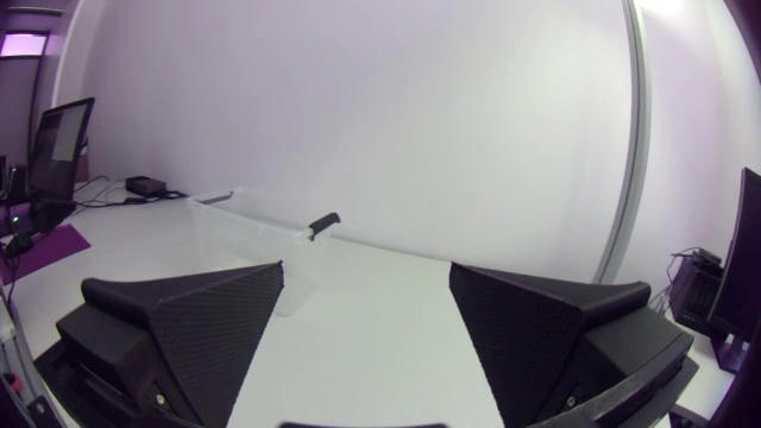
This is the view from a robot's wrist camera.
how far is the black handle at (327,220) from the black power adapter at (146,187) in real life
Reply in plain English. I'd say 965 mm.
